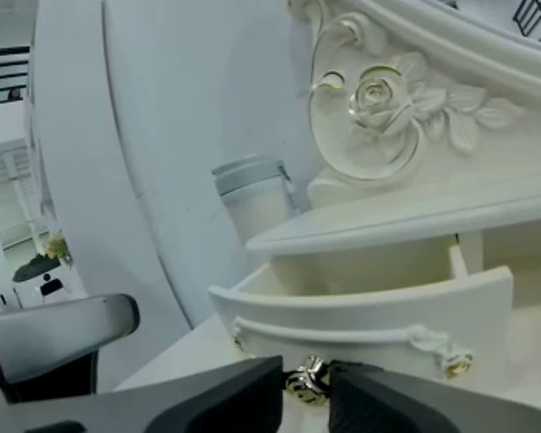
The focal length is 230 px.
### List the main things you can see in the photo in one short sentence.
An open cream drawer with an ornate knob, a carved rose decoration, a pale container with a grey top, and dark gripper fingers are in view.

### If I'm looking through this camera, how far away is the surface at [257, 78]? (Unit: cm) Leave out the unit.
36.3

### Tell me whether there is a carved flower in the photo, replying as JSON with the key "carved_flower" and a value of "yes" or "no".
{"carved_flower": "yes"}

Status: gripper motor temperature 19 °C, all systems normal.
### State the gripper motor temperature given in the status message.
19 °C

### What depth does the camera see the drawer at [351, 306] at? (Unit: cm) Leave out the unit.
9.2

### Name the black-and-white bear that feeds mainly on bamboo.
The giant panda

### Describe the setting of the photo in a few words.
Indoors, at ornate cream-coloured furniture

